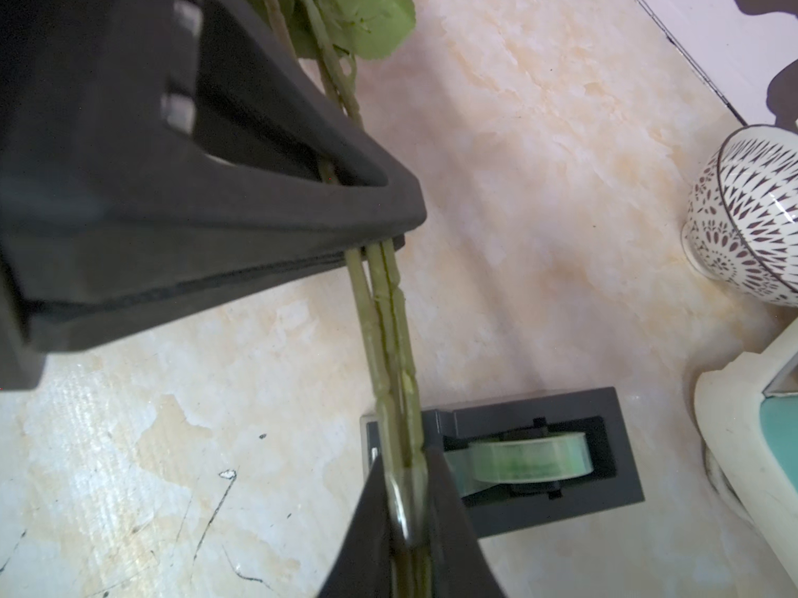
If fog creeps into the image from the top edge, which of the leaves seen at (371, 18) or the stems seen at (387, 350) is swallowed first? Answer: the leaves
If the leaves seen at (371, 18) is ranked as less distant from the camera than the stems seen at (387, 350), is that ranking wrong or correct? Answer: wrong
